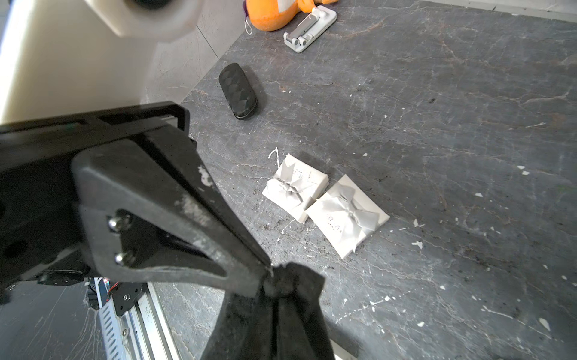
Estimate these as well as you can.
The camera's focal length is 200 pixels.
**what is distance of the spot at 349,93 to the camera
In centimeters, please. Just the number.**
35.9

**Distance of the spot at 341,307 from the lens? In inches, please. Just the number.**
10.0

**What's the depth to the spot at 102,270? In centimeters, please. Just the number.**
8.2

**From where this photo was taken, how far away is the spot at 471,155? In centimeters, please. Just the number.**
25.7

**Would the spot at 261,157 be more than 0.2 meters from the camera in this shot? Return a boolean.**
True

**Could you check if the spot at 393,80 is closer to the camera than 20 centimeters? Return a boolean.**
False

